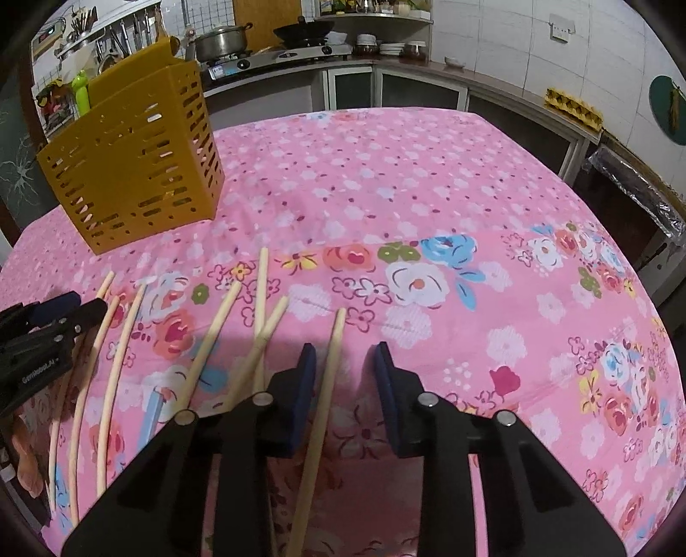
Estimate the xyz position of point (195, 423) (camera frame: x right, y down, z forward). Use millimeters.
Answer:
(-44, 42, 61)

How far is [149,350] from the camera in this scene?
0.409 feet

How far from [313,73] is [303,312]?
1.267 metres

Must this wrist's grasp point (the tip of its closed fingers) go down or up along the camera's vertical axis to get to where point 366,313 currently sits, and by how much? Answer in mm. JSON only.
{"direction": "up", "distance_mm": 19}

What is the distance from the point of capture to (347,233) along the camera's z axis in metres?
0.176

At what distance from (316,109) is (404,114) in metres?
0.985

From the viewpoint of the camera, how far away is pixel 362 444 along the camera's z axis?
100mm

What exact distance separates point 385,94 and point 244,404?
4.813 feet

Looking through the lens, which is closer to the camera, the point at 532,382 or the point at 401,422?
the point at 401,422

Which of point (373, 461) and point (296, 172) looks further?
point (296, 172)

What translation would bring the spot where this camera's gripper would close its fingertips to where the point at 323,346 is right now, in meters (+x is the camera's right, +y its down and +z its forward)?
(-0.011, -0.004, 0.000)

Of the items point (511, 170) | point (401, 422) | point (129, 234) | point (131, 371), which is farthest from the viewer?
point (511, 170)

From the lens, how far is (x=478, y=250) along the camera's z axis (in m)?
0.166

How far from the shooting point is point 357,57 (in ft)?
3.307

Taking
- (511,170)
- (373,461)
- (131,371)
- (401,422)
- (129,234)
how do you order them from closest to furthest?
(401,422) < (373,461) < (131,371) < (129,234) < (511,170)

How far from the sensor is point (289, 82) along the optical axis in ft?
2.996

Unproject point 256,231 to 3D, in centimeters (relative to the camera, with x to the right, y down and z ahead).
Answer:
(-6.2, -3.6, 18.0)

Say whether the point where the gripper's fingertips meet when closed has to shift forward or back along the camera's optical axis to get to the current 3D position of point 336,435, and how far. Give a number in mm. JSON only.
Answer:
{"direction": "back", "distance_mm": 27}

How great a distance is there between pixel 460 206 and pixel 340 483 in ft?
0.678

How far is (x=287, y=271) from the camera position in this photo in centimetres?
15.8

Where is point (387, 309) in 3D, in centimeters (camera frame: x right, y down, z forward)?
(2.4, 1.5, 14.1)

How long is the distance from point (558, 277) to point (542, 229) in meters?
0.055

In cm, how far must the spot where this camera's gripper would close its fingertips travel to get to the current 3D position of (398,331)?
3.0

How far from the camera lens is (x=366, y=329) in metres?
0.134

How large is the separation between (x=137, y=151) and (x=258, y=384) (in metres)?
0.180

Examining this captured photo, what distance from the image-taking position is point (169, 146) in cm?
13.9

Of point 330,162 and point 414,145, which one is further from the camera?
point 414,145
